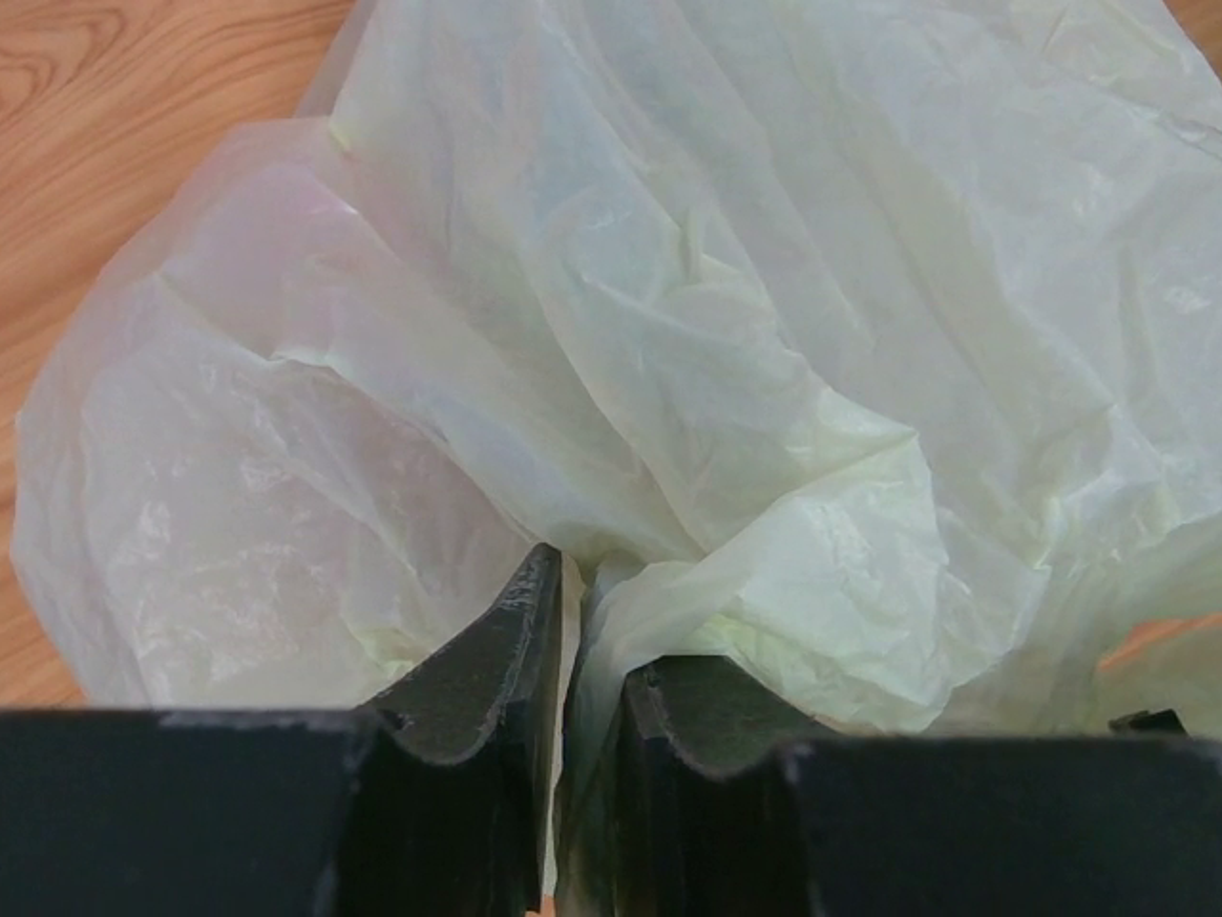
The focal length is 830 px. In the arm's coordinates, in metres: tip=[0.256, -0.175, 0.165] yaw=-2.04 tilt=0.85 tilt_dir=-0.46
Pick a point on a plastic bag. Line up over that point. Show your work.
Plastic bag: pixel (982, 234)
Going straight down, the gripper lands at: (584, 496)
Error right in the picture ≈ 0.102 m
Error up in the picture ≈ 0.076 m
Picture right, in the arm's axes = (cos(yaw), sin(yaw)) = (cos(-2.04), sin(-2.04)) = (-0.452, -0.892)
Picture up, in the arm's axes = (-sin(yaw), cos(yaw)) = (0.892, -0.452)
Move = error right × picture right + error up × picture up = 0.102 × (-0.452, -0.892) + 0.076 × (0.892, -0.452) = (0.022, -0.125) m
New position = tip + move = (0.256, -0.175) + (0.022, -0.125) = (0.278, -0.300) m
Distance to move = √(0.022² + (-0.125)²) = 0.127 m
Lined up already (within 0.02 m)? 0.127 ≥ 0.02, so no
